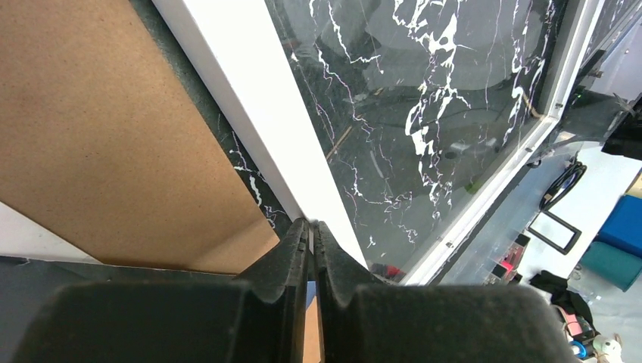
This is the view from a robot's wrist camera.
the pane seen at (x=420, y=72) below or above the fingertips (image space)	above
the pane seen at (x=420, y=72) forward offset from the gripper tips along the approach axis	0.092 meters
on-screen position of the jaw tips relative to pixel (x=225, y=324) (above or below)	above
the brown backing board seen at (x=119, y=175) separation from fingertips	0.078 meters
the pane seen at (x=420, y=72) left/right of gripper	right
